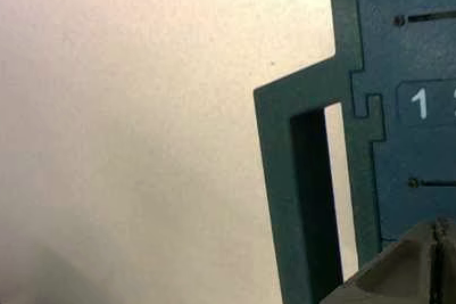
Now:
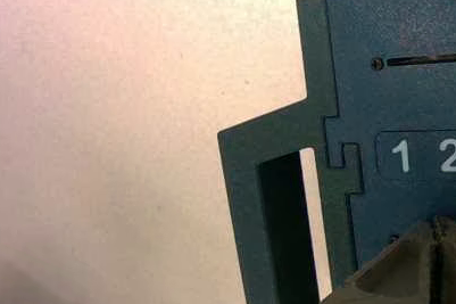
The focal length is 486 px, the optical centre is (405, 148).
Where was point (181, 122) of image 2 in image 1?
[210, 102]
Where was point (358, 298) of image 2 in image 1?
on the gripper
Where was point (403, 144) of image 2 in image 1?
[421, 92]
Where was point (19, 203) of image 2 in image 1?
[54, 184]
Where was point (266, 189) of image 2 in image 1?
[296, 141]
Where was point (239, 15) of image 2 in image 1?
[267, 1]
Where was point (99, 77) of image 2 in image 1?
[135, 62]
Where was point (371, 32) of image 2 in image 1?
out of view
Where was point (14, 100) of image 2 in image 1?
[54, 86]
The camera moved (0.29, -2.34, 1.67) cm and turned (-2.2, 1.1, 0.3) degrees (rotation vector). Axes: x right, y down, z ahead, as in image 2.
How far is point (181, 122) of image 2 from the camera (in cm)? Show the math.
In image 1: (210, 102)
Lens distortion: small
With the camera's turn undone = (210, 102) rotated by (2.2, -1.1, -0.3) degrees = (198, 84)
Disparity in y = 84 − 122 = -38 px
Pixels from centre = 84 − 148 = -64 px
Depth = (focal length × move down − pixels from centre × move ahead) / disparity = (486 × (-2.34) − (-64) × 1.67) / (-38) = (-1137.24 − (-106.88)) / (-38) = -1030.36 / (-38) = 27.1 cm
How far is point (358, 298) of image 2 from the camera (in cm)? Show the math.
In image 1: it moves with the camera, so can't triangulate
Depth by eye ≈ 8.4 cm
